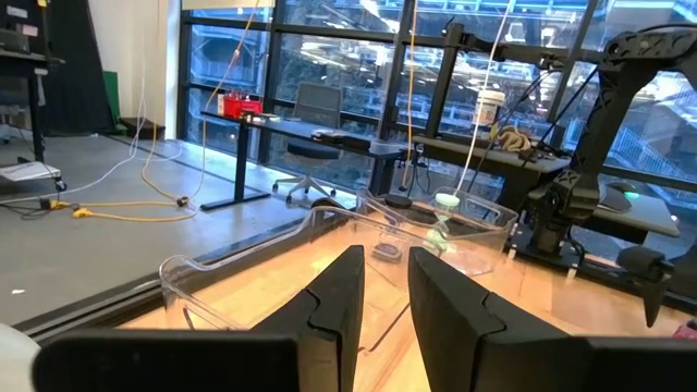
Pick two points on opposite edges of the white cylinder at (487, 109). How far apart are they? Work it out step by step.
Physical span ≈ 15.6 cm
Edge pixels: (484, 125), (493, 90)
Apparent span = √((493 - 484)² + (125 - 90)²) = 36 px
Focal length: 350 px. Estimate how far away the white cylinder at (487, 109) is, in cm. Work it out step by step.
Depth = focal length × physical span / apparent span = 350 × 15.6 / 36 = 151.7 cm
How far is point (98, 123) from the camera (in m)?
4.48
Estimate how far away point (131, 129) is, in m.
4.72
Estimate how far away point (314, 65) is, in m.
4.06
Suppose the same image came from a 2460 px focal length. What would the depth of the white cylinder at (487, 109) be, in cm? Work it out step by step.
Depth = focal length × physical span / apparent span = 2460 × 15.6 / 36 = 1066.0 cm
